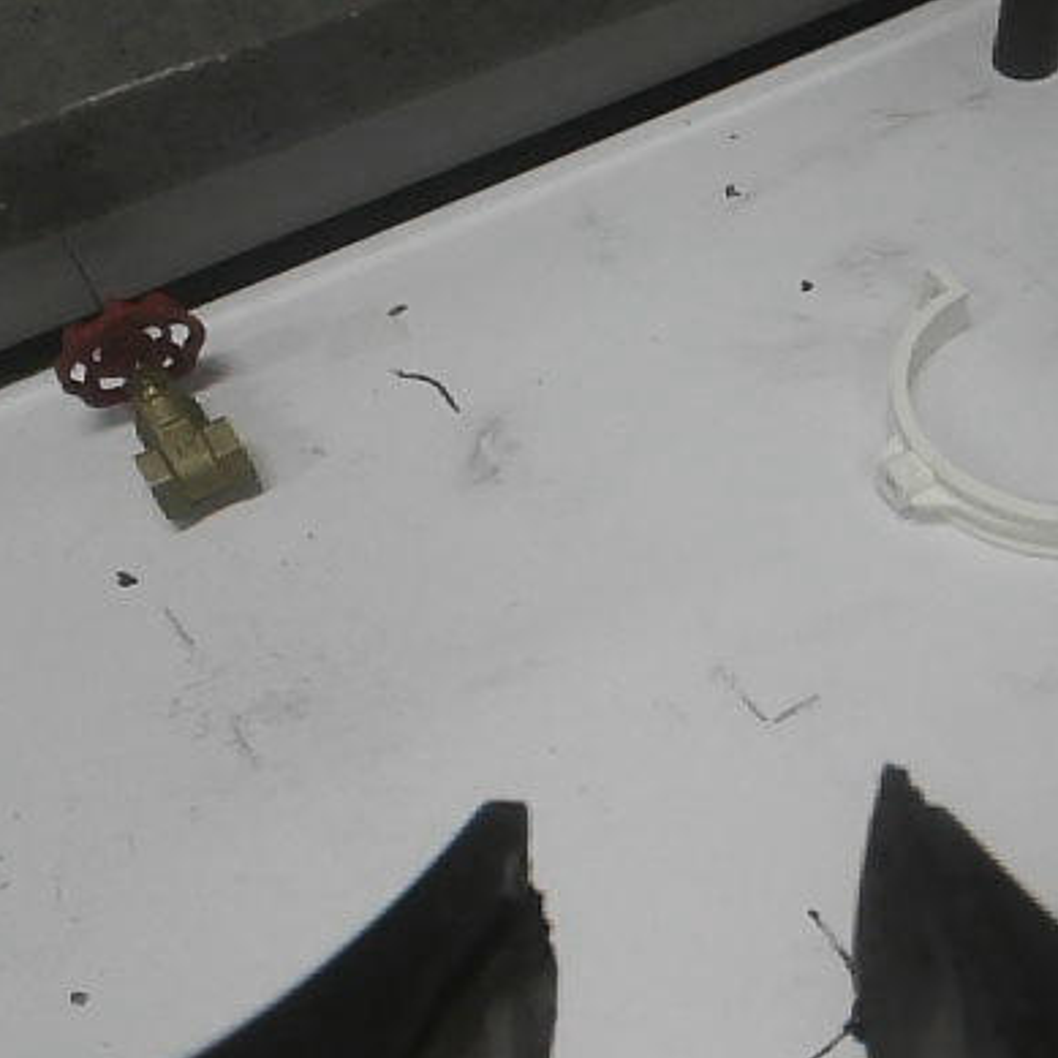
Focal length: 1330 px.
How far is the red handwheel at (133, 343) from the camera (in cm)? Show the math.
Physical span ~ 5.0 cm
Opposite edges: (58, 378), (194, 317)
Span in the image = sqrt((194 - 58)**2 + (378 - 317)**2) = 149 px
Depth = focal length * physical span / span in the image = 1330 * 5.0 / 149 = 44.6 cm
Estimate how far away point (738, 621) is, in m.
0.433
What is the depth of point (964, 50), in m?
0.607
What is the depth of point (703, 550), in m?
0.450
